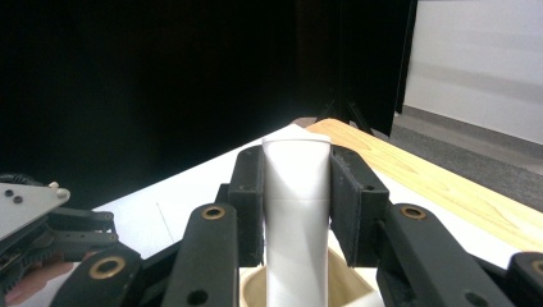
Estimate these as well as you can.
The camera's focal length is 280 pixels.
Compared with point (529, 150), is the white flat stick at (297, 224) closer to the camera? yep
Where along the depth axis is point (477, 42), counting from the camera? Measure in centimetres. About 130.1cm from the camera.
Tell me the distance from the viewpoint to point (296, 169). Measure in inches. It's 3.6in away.
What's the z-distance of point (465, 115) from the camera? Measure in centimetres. 147.9cm or so.
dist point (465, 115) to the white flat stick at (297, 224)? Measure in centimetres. They're about 174.4cm apart.
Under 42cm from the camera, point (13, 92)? nope
